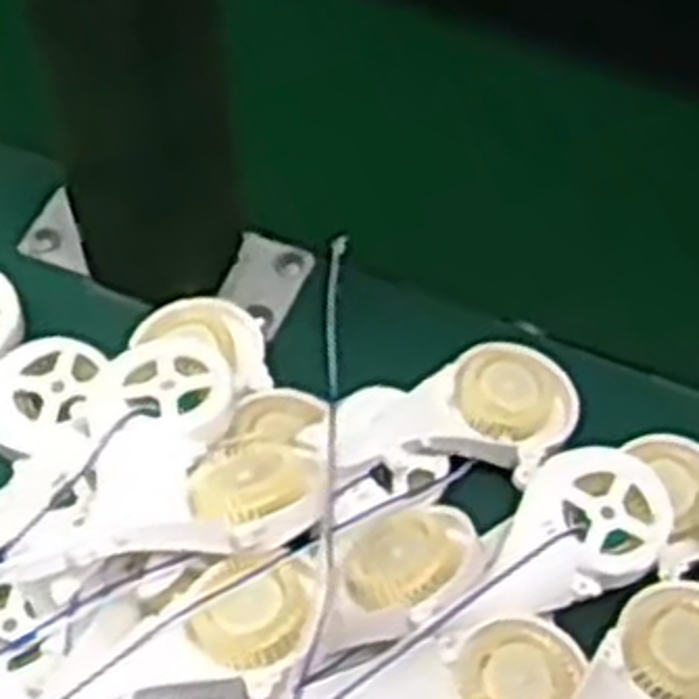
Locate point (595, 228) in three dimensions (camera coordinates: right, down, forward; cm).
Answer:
(12.9, -6.4, 73.9)

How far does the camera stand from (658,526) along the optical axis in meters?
0.432

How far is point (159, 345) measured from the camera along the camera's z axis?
1.548ft

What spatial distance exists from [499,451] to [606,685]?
0.088 meters

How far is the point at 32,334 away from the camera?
0.499 m

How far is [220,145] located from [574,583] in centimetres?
19.0

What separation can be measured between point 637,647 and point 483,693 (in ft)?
0.154

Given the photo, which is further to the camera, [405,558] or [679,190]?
[679,190]

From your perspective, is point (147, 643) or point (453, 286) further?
point (453, 286)

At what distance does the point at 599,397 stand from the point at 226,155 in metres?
0.153

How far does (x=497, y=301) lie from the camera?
2.576ft

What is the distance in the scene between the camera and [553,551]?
426 millimetres

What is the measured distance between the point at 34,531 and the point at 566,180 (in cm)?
38.9

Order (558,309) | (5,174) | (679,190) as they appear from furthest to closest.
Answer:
(558,309), (679,190), (5,174)

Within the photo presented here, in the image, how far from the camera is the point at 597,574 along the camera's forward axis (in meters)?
0.428

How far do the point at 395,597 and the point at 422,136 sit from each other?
0.368 metres

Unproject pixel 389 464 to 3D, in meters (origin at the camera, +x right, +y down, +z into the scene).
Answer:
(0.012, 0.035, 0.442)

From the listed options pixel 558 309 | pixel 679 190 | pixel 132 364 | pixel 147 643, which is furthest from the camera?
pixel 558 309

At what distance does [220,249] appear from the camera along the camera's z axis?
20.08 inches

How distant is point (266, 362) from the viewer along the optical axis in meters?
0.486

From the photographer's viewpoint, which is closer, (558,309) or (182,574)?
(182,574)

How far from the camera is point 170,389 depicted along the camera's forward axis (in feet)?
1.491

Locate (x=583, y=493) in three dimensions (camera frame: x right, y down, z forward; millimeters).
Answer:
(72, 44, 435)
